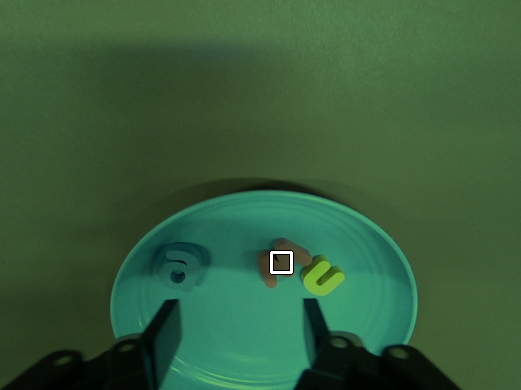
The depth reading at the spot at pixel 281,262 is 0.198 m.
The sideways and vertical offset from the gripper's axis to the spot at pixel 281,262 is 0.023 m right and 0.014 m up.
